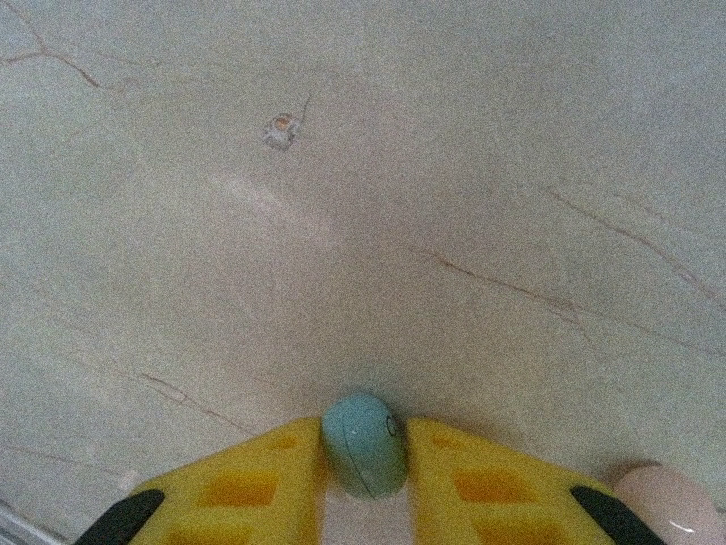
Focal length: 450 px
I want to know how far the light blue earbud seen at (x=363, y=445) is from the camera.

~8.3 cm

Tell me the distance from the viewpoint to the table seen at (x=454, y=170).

~7.1 cm

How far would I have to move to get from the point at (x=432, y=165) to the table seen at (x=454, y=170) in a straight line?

~0.4 cm

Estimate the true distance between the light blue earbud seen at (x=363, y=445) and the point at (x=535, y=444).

~3.4 cm

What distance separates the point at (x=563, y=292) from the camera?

~7.3 cm

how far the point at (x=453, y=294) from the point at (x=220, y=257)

~4.6 cm

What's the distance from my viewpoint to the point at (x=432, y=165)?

~7.1 cm

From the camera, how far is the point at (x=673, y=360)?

~7.3 cm

